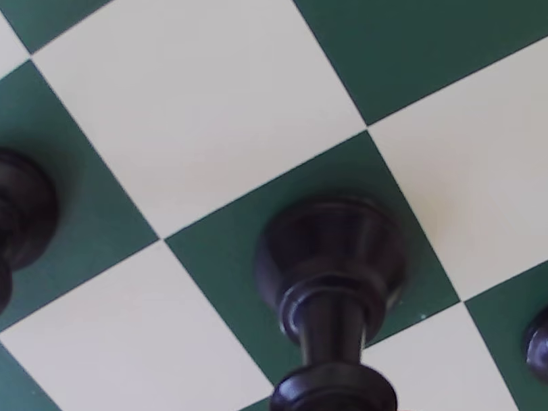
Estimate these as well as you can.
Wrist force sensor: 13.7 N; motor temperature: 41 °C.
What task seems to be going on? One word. Chess
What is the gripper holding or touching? No gripper is visible in the photo, so nothing can be seen being held.
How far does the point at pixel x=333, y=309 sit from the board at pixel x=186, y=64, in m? Best guess: 0.042m.
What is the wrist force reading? 13.7 N
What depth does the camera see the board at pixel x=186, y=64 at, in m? Maybe 0.120m.
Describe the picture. A close-up from above shows dark chess pieces standing on a green and white checkered board.
